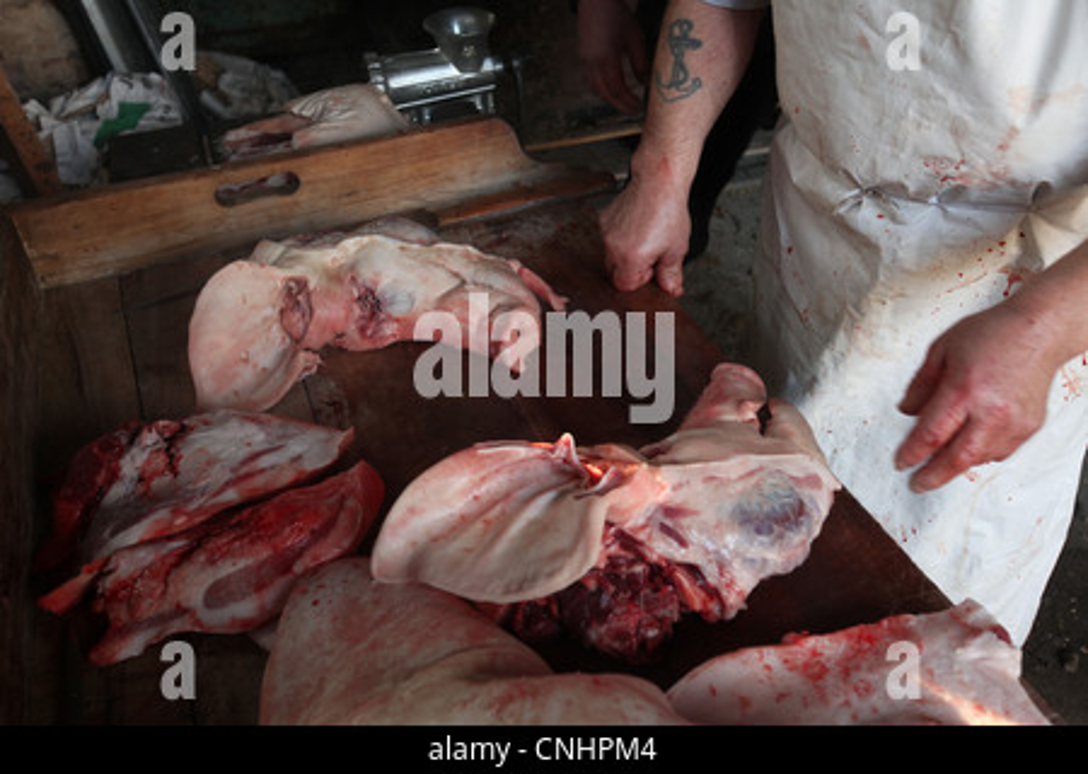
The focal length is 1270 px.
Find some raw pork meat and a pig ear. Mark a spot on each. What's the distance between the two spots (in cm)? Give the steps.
Raw pork meat: at (620, 523), depth ≈ 106.5 cm
Pig ear: at (496, 523), depth ≈ 104.4 cm
Difference in the image plane ≈ 10.2 cm
Depth difference = 106.5 - 104.4 = 2.1 cm
Distance = √(difference in the image plane² + depth difference²) = √(10.2² + 2.1²) = 10.4 cm
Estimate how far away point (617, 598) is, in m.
1.048
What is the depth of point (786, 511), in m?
1.074
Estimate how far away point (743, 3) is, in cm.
137.4
